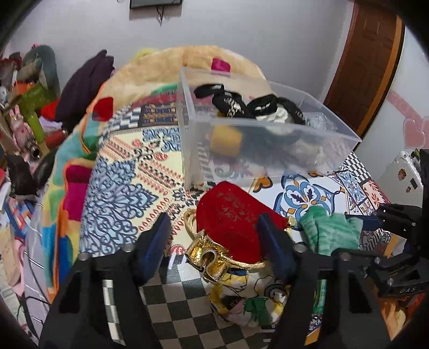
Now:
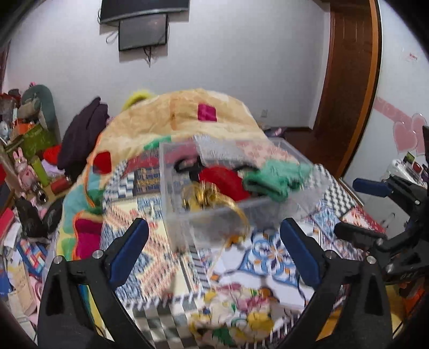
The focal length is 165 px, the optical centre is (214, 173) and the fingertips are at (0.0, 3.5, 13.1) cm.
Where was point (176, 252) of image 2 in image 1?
[190, 190]
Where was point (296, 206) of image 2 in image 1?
[322, 161]
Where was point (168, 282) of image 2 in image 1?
[177, 229]
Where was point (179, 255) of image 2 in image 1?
[195, 194]
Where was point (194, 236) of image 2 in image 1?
[214, 170]
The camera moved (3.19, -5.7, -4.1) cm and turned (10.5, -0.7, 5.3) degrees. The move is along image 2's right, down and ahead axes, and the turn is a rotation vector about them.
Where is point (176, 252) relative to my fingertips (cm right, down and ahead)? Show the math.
Same point in image 1: (190, 190)
Lens distortion: too large to triangulate
Depth ≈ 19.6 cm
Right of the camera ≈ -5.1 cm
Down from the camera ≈ 10.4 cm
Offset = (right, down, depth) - fingertips = (-5.1, 10.4, 19.6) - (0.0, 3.5, 13.1) = (-5.1, 6.9, 6.5) cm
Between the fingers? no
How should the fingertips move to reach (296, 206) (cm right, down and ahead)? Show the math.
Same point in image 1: (322, 161)
Lens distortion: too large to triangulate
Depth ≈ 22.5 cm
Right of the camera ≈ 12.4 cm
Down from the camera ≈ 5.0 cm
Offset = (right, down, depth) - fingertips = (12.4, 5.0, 22.5) - (0.0, 3.5, 13.1) = (12.4, 1.5, 9.4) cm
Between the fingers? no
